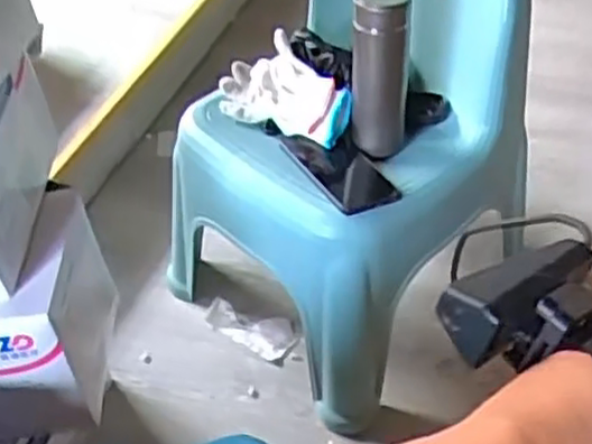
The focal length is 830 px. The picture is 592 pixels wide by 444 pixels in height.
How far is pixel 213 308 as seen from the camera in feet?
3.730

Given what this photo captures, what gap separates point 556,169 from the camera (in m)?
1.302

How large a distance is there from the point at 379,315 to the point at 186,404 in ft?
0.922

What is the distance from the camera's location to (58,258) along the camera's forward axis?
76.1cm

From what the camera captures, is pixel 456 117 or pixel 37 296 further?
pixel 456 117

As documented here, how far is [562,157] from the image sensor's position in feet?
4.360

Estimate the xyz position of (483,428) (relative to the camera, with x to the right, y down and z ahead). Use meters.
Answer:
(0.063, 0.070, 0.279)

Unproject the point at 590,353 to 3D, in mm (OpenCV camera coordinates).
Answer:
(111, 50, 313)

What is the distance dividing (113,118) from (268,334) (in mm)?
416

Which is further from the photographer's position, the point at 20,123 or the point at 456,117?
the point at 456,117

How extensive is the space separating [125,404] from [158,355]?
7.6 cm

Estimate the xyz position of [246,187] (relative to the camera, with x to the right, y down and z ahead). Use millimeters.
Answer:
(-54, -37, 907)

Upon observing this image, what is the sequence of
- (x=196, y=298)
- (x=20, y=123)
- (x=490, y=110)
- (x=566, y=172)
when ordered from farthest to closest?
(x=566, y=172)
(x=196, y=298)
(x=490, y=110)
(x=20, y=123)

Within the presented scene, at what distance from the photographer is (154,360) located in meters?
1.093

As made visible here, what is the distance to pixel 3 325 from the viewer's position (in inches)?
28.96

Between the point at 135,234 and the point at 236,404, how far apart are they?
1.227 ft

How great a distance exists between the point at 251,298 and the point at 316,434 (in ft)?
0.753

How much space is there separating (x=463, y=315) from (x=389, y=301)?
0.650 metres

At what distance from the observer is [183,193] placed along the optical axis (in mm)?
1008

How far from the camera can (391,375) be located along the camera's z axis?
3.450 feet

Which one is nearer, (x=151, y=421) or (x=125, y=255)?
(x=151, y=421)

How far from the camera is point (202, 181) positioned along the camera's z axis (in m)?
0.965

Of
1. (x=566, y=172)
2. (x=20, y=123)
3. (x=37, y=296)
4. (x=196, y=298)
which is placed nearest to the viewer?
(x=37, y=296)
